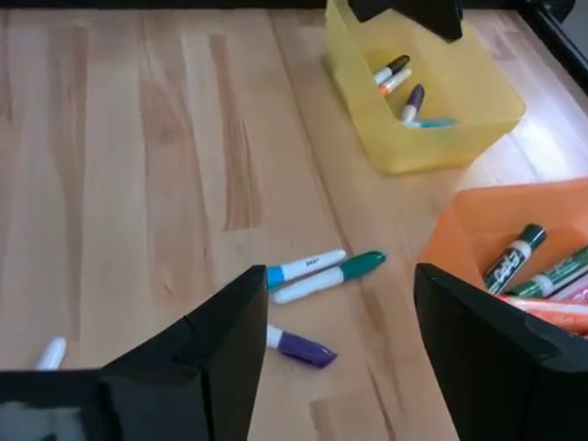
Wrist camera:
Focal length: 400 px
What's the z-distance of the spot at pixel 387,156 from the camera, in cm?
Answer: 32.9cm
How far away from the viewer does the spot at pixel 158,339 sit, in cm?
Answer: 6.7cm
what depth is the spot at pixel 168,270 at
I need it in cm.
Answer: 28.0cm
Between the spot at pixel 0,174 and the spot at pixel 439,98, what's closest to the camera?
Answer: the spot at pixel 0,174
